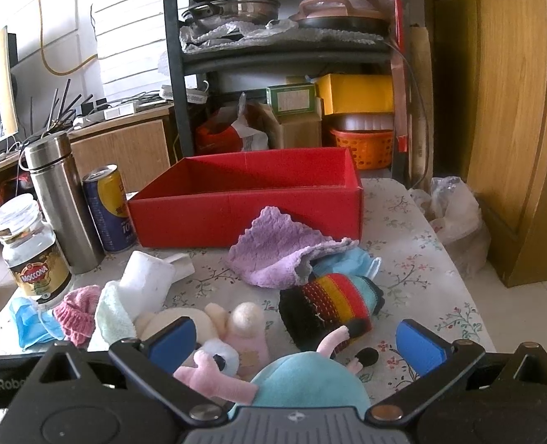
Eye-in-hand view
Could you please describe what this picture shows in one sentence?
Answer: A robot gripper with blue pads faces a patterned tabletop holding soft toys, crumpled cloths, a jar, a can, a metal flask and a red container, with loaded shelves behind.
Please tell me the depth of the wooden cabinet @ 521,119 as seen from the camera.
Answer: 49.8 centimetres
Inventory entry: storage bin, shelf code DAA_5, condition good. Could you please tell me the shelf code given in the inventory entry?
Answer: DAA_5
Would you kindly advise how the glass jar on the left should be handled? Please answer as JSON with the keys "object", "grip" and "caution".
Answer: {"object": "glass jar", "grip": "hold firmly but gently around the sides", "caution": "keep it upright and avoid knocking it, as glass can break"}
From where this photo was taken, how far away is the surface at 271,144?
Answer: 89.1 centimetres
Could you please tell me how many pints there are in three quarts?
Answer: Six pints
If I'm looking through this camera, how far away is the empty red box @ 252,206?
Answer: 33.6 centimetres
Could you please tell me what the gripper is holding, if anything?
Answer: It doesn't appear to be holding anything.
